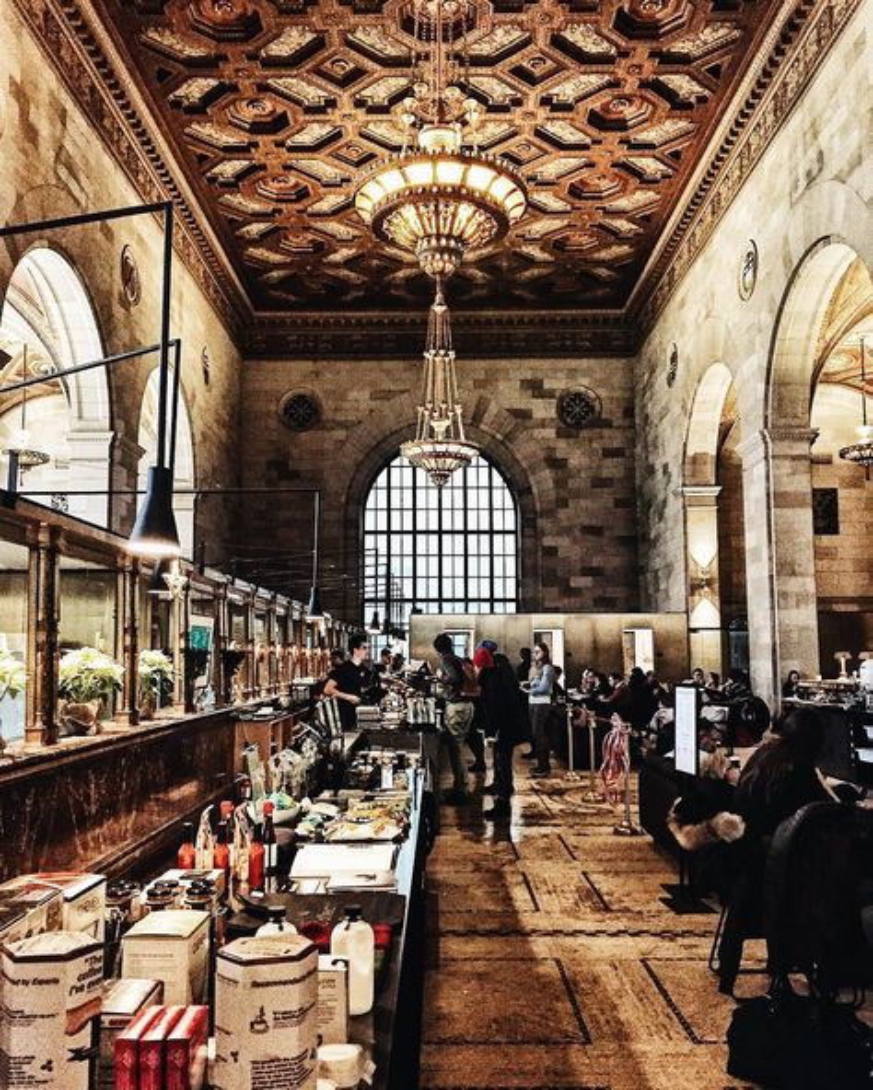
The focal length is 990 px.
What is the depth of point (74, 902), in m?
1.925
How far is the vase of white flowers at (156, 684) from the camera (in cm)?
469.1
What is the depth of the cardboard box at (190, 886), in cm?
247.3
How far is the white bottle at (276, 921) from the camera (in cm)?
172.8
